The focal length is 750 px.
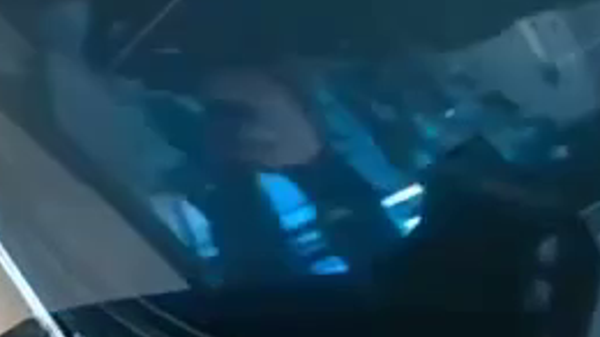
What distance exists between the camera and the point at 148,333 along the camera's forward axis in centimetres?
9.6

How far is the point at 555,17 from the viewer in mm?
81

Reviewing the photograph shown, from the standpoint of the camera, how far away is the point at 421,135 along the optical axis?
0.085 meters

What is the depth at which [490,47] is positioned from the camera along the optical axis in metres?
0.083

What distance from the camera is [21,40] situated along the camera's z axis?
4.07 inches

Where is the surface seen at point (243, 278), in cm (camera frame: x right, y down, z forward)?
(-0.7, 1.4, 9.2)

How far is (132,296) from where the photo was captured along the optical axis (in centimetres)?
9.7

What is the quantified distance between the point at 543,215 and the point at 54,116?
63mm

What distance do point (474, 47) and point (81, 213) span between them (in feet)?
0.175

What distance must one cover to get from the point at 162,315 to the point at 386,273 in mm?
29

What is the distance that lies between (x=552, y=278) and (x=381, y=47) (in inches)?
1.17

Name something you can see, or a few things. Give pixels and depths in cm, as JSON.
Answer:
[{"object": "case", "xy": [338, 178], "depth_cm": 8.8}]

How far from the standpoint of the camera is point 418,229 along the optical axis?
0.086 metres

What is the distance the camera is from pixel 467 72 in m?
0.083

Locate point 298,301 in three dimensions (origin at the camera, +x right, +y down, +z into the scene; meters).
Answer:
(0.000, 0.016, 0.090)
